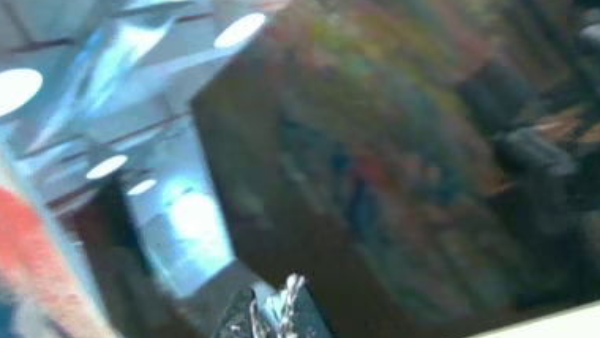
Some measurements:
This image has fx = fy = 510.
Can you tell how far point (367,38) is from the camera? In mm, please. Format: JSON
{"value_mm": 579}

So how far away from us is point (258,79) in this picture? In mm, please. Format: JSON
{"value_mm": 659}

i need the depth for point (517,130)
In mm, please. Format: JSON
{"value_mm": 545}

Give the 3D distance separating point (258,79) and point (89,332). In mm, please. Format: JSON
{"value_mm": 650}

